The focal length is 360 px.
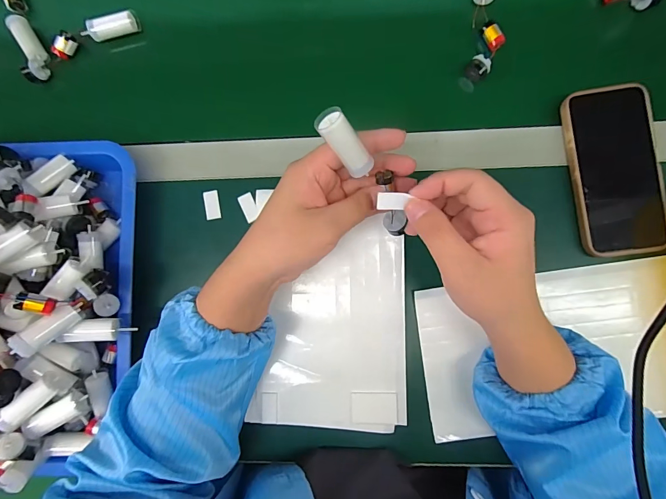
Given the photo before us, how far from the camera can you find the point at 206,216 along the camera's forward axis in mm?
386

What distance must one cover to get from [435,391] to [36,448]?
14.83 inches

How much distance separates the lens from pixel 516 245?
0.24 meters

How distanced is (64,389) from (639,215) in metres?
0.56

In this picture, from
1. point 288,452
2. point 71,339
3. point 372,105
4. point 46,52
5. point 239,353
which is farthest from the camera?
point 372,105

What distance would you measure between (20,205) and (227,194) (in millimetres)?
175

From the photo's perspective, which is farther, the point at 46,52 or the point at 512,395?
the point at 46,52

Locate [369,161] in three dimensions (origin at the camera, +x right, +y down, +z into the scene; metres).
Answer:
(0.027, -0.066, 0.271)

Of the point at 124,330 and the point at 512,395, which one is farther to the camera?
the point at 124,330

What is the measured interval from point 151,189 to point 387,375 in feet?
1.01

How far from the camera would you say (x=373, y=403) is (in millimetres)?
360

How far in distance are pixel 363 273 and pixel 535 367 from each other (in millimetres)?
167

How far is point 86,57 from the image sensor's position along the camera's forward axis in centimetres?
43.7

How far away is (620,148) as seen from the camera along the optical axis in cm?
35.6

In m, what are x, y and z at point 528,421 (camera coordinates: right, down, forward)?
(0.158, 0.139, 0.290)

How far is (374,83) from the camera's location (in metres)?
0.61

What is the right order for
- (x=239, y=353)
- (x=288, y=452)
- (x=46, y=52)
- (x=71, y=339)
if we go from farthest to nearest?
(x=46, y=52)
(x=288, y=452)
(x=71, y=339)
(x=239, y=353)

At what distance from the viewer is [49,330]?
0.30 meters

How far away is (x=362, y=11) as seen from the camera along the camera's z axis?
569 millimetres

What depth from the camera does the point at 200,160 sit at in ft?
1.28

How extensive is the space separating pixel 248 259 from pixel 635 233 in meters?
0.36

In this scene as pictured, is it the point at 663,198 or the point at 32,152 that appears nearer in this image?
the point at 663,198

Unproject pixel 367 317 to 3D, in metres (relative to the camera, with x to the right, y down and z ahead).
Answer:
(0.035, 0.070, 0.367)
